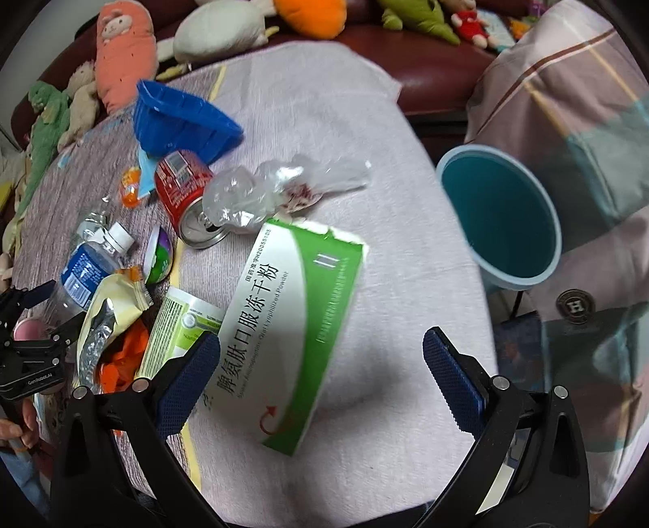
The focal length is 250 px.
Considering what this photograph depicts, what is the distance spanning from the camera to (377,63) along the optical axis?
18.17 inches

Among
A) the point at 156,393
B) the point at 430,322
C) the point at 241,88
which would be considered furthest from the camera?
the point at 241,88

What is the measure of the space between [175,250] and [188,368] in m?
0.172

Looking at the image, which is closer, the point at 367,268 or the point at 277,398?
the point at 277,398

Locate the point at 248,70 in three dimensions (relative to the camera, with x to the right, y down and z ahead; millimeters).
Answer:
(-130, -340, 335)

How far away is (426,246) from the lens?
0.643 feet

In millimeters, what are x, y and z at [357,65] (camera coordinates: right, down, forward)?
(60, -328, 319)

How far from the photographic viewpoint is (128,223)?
9.22 inches

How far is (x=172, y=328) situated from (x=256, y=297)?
6.1 centimetres

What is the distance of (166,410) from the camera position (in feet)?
0.187

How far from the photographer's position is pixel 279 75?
315mm

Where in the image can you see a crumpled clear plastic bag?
[280,191]

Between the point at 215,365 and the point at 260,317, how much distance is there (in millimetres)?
52

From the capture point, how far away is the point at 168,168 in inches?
7.40

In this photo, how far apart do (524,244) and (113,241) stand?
596 millimetres

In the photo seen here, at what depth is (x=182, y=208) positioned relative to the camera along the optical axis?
16.3cm

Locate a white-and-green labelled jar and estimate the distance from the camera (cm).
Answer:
[179,329], 13.8 cm

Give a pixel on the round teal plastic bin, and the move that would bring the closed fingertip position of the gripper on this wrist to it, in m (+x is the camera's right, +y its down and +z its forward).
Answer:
(501, 221), offset (0.357, -0.116, 0.267)

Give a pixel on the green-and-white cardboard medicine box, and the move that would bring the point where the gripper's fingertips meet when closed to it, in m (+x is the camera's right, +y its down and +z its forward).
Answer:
(288, 321), offset (-0.021, 0.000, 0.018)

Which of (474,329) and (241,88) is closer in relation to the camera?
(474,329)

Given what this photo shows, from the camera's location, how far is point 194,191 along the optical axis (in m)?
0.165
